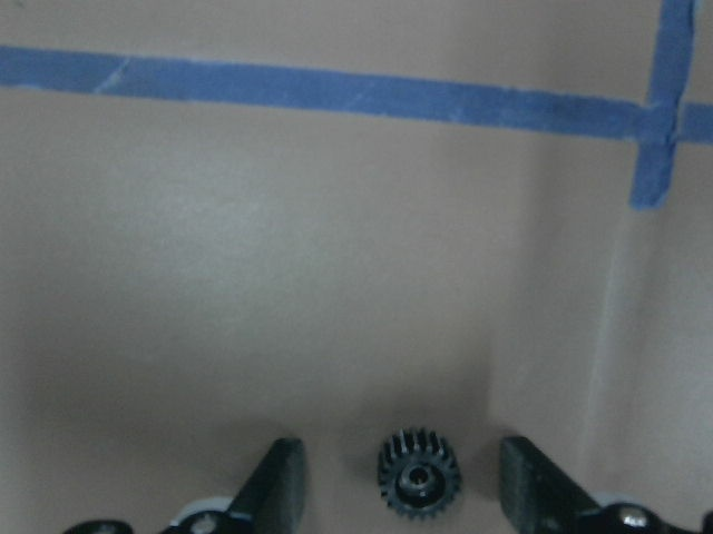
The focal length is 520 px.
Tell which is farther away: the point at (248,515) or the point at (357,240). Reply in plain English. It would be the point at (357,240).
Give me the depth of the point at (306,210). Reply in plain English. 136mm or so.
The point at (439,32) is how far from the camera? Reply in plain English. Maybe 129mm.
